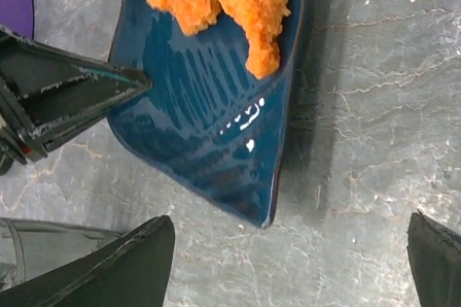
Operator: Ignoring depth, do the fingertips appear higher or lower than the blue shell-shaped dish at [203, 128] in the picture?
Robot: Lower.
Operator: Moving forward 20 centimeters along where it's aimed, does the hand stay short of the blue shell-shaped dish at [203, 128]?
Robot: No.
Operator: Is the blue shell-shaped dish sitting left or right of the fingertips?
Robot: Left.
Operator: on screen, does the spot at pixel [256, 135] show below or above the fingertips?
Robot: Above.
